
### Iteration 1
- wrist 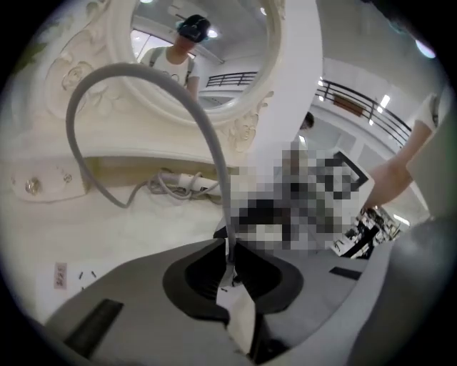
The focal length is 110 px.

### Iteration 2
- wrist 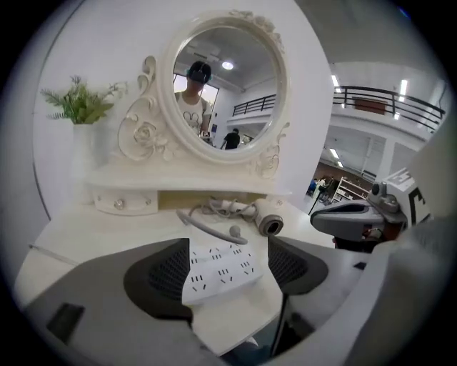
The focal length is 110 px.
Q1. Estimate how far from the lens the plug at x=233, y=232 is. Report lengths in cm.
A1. 26.9

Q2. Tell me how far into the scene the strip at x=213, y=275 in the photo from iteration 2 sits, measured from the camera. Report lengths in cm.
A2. 13.5

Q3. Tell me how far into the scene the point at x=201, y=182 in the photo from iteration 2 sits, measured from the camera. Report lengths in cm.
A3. 29.1

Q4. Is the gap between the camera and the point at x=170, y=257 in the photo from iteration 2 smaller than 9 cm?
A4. yep

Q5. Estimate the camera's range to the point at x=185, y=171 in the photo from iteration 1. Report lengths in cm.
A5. 25.2

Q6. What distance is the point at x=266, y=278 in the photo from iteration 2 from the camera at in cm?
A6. 16.8

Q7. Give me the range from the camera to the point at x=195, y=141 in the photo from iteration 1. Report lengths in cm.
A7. 30.7

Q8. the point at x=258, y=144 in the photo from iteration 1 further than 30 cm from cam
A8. yep

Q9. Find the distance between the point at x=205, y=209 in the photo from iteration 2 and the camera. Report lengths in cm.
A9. 32.7

